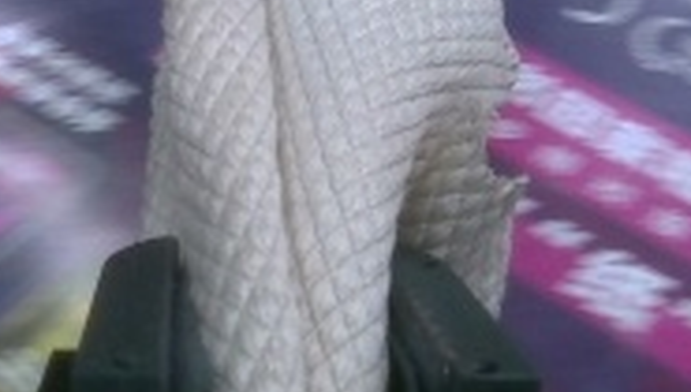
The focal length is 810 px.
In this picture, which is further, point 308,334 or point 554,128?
point 554,128

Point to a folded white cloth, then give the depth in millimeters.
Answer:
[338,143], 84 millimeters

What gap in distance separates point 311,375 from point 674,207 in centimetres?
8.6

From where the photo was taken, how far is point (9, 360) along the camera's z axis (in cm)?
10.5

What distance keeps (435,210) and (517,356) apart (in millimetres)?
28

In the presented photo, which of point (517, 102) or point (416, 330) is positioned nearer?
point (416, 330)

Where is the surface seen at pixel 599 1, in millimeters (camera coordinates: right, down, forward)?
(45, -35, 163)

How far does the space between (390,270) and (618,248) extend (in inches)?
2.32

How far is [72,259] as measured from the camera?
0.377 ft

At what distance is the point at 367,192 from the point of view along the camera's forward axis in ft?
0.272

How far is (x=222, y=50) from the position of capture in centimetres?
8.6

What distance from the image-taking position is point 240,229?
0.078 metres

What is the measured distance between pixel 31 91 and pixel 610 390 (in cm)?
10.0

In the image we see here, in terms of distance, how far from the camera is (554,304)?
0.417ft

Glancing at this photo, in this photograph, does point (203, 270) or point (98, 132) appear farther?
point (98, 132)

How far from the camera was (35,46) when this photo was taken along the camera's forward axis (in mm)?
134

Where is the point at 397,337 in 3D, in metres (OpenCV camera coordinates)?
(0.005, 0.014, 0.081)

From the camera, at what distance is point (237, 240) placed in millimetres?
78
